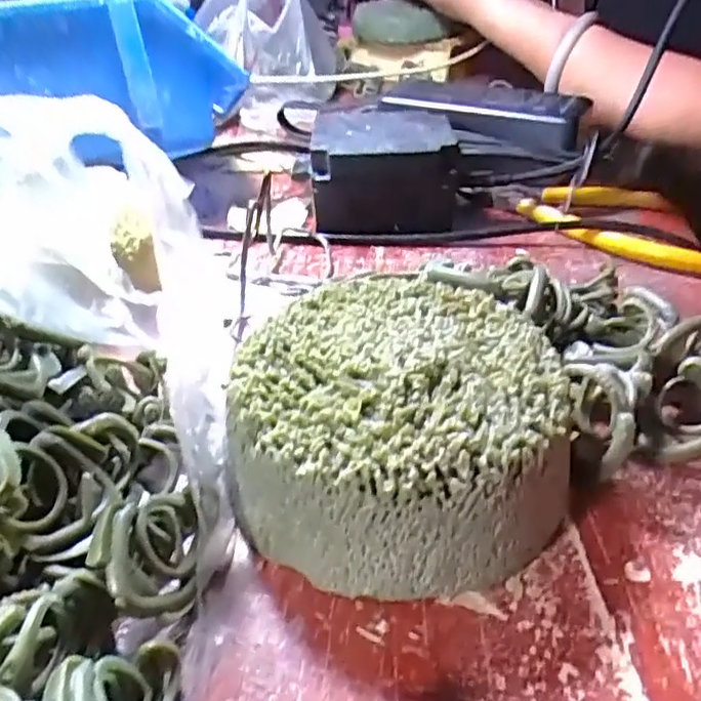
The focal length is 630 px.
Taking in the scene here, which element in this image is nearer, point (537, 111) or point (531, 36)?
point (537, 111)

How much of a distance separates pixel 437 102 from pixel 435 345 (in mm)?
259

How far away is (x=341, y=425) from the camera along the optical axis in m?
0.168

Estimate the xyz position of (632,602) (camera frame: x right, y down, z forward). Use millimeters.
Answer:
(76, 68, 172)

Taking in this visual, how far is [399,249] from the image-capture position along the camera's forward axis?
341 millimetres

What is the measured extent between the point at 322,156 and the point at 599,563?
0.240 metres

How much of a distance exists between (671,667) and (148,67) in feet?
1.112

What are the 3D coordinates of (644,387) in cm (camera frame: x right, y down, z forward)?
(9.2, 1.2, 19.8)

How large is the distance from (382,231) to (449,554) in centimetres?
22.0

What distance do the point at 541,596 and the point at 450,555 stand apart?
0.030m

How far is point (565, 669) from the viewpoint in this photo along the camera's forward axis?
15.7 cm

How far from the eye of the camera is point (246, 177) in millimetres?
437

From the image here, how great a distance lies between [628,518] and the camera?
0.638 ft

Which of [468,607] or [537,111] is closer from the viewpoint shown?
[468,607]

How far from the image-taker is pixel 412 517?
0.522 feet

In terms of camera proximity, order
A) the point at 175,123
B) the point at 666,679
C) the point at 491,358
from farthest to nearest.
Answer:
the point at 175,123 > the point at 491,358 > the point at 666,679

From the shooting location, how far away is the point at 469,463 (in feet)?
0.520

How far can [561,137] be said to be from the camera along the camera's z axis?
0.367m

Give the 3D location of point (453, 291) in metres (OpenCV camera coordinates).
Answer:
(0.036, -0.021, 0.223)

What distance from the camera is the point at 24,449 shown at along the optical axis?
0.166m

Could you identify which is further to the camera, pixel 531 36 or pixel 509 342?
pixel 531 36

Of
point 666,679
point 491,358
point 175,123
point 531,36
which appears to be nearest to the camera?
point 666,679

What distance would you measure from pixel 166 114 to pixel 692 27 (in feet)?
1.013
